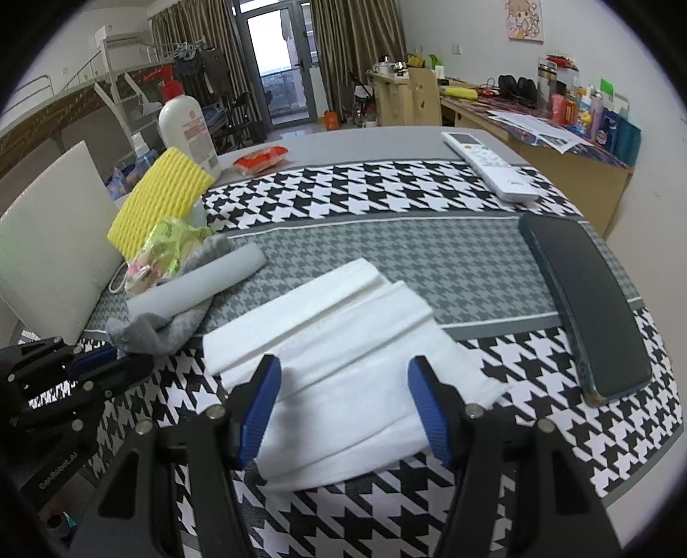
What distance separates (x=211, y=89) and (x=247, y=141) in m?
0.918

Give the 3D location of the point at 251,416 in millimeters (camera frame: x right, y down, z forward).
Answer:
(-31, 41, 76)

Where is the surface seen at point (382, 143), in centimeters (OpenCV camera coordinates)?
(5.4, -21.2, 32.9)

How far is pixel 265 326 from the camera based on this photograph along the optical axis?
145 millimetres

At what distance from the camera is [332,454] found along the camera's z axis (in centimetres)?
10.2

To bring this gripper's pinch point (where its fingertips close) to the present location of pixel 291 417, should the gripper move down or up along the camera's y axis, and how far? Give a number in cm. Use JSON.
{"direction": "down", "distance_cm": 2.3}

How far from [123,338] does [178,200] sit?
0.138 metres

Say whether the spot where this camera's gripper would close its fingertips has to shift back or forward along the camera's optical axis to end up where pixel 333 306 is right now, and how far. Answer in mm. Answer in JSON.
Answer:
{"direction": "forward", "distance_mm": 20}

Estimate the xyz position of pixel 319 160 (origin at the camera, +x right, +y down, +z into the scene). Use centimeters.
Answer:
(-3.2, -17.0, 30.7)

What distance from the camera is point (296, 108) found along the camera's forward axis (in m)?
3.058

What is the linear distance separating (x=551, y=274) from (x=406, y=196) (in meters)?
0.144

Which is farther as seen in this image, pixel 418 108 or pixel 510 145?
pixel 418 108

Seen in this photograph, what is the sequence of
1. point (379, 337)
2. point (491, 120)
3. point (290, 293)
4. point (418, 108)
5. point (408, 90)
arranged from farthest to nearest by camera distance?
point (408, 90)
point (418, 108)
point (491, 120)
point (290, 293)
point (379, 337)

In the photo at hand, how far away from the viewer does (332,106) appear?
113.65 inches

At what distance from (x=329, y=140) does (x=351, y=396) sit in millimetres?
375

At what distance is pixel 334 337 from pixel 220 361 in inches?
2.62

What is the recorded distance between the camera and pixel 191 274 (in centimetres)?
15.5

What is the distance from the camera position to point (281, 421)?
114 mm

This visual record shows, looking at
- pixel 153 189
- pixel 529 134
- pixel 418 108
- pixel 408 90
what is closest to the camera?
pixel 153 189

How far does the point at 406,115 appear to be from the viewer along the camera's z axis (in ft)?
4.382

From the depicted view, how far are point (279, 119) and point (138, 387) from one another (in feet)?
13.337

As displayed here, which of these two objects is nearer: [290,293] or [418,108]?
[290,293]

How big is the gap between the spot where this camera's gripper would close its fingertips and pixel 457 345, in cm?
6.0

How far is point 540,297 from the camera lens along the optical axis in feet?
0.461

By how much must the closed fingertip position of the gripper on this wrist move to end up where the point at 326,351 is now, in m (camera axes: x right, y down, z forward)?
(-0.010, -0.006, 0.004)

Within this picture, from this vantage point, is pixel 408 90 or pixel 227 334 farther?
pixel 408 90

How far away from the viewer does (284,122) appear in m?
3.170
